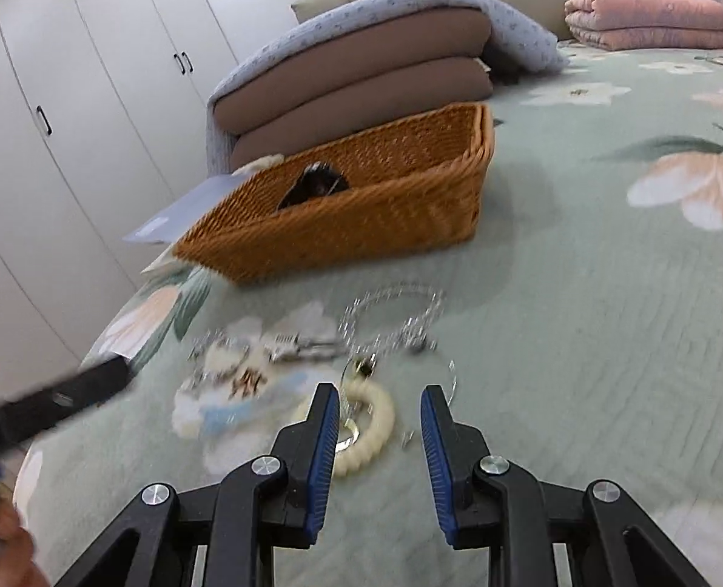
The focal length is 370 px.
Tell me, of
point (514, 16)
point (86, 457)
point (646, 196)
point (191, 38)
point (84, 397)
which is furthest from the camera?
point (191, 38)

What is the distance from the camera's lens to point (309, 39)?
0.637 metres

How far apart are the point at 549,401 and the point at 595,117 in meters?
0.401

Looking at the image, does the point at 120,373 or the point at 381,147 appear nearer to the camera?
the point at 120,373

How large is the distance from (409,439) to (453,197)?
0.139 meters

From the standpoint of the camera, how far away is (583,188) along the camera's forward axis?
242mm

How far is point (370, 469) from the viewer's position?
0.477ft

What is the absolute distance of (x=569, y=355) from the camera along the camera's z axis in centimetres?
14.5

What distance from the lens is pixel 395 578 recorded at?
103 millimetres

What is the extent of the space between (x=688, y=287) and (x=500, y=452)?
13.1 cm

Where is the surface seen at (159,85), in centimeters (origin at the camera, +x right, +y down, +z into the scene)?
(-93.7, -94.9, 132.9)

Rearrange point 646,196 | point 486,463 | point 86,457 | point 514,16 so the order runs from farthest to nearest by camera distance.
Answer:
1. point 514,16
2. point 86,457
3. point 646,196
4. point 486,463

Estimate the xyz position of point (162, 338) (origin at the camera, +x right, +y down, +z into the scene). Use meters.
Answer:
(-0.201, 0.044, 0.336)

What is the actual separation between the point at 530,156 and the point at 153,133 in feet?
5.080

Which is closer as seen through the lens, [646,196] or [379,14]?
[646,196]

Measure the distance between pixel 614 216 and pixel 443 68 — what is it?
1.893 feet

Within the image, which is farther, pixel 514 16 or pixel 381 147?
pixel 514 16

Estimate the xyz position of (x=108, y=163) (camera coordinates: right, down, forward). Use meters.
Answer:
(-0.957, -0.489, 1.102)

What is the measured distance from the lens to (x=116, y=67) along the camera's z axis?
1098mm

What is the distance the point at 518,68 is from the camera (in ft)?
2.200

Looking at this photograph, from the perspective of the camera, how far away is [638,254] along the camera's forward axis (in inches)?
6.59

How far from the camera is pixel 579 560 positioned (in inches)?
2.08

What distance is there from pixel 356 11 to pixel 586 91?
464 mm
